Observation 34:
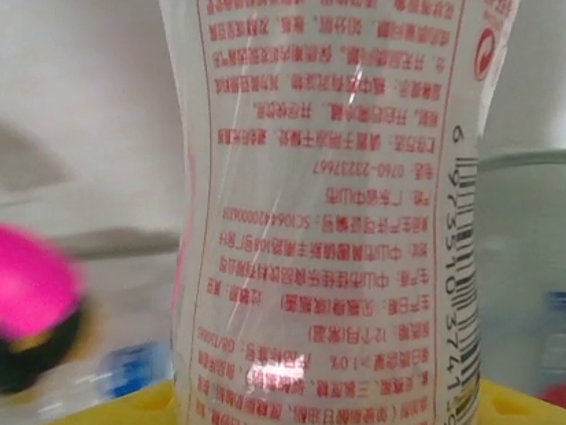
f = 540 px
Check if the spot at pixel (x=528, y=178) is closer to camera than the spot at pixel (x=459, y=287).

No.

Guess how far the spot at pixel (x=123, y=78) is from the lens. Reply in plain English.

Around 546 millimeters.

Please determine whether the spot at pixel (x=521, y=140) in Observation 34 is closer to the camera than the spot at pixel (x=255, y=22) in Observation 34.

No.

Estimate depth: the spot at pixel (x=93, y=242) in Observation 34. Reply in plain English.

The camera is 780 millimeters from the spot at pixel (x=93, y=242) in Observation 34.

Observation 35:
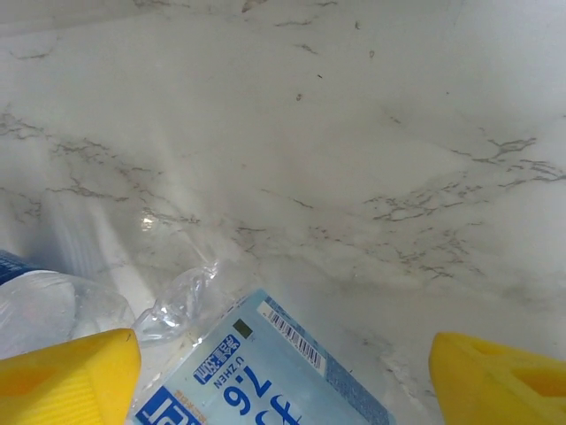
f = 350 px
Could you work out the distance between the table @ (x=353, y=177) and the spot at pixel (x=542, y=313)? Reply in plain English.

~95 millimeters

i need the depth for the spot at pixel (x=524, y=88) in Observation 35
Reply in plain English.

Its depth is about 142 millimeters.

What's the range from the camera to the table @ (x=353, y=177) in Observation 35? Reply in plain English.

The table @ (x=353, y=177) in Observation 35 sits about 153 millimeters away.

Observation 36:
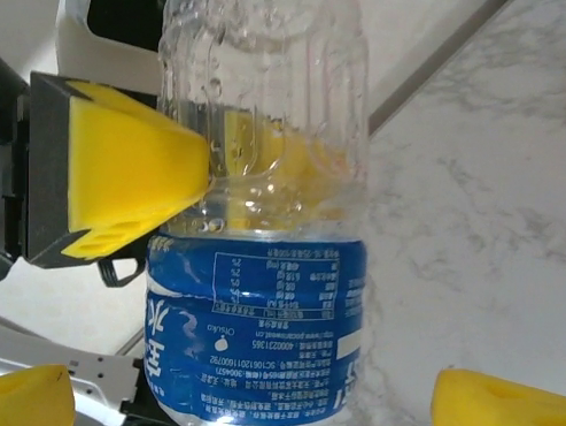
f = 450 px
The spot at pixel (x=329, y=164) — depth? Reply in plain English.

Roughly 123 millimeters from the viewpoint.

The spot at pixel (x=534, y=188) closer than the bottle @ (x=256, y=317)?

No.

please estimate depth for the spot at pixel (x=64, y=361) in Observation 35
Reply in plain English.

About 72 millimeters.

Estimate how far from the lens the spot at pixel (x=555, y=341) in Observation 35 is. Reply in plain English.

Around 140 millimeters.

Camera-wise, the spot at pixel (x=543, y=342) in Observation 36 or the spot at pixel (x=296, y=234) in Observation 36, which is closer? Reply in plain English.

I'd say the spot at pixel (x=296, y=234) in Observation 36.

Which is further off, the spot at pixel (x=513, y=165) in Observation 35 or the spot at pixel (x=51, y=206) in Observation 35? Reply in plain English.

The spot at pixel (x=51, y=206) in Observation 35 sits farther back.

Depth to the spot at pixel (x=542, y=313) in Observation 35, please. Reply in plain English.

It's about 141 millimeters away.

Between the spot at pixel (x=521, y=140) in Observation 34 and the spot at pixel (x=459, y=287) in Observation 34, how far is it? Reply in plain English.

Looks like 539 millimeters.

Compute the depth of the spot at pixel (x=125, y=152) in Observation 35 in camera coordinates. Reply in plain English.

Close to 172 millimeters.

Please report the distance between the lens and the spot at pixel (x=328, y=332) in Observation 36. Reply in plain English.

Estimated at 115 millimeters.

